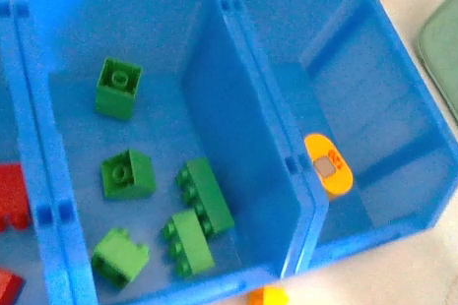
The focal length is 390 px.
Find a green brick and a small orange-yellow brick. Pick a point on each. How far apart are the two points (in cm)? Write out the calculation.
Green brick: pixel (118, 83), depth ≈ 32.5 cm
Small orange-yellow brick: pixel (267, 301), depth ≈ 30.0 cm
Gap in the image plane ≈ 21.4 cm
Depth gap = 32.5 − 30.0 = 2.5 cm
Distance = √(gap in the image plane² + depth gap²) = √(21.4² + 2.5²) = 21.5 cm
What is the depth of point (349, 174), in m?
0.363
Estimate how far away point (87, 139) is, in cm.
33.5
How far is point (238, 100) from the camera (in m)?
0.290
